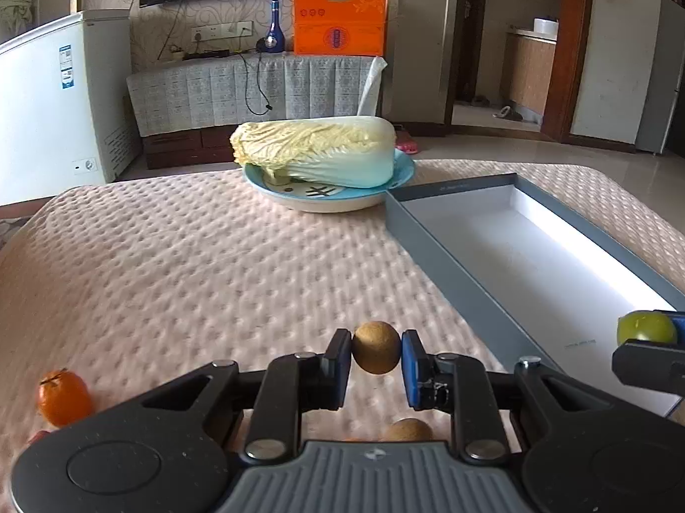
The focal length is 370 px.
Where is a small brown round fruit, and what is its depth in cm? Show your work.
Location: (376, 340)
Edges: (376, 321), (376, 374)
Span in the image = 374 - 321 = 53 px
True span ≈ 2.1 cm
Depth = focal length × true span / span in the image = 370 × 2.1 / 53 = 14.7 cm
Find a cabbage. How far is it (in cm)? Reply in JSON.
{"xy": [345, 152], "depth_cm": 39.8}
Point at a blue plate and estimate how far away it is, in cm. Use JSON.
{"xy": [307, 199], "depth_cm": 35.9}
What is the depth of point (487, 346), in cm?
25.1
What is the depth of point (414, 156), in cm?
192.3
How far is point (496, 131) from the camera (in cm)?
248.2
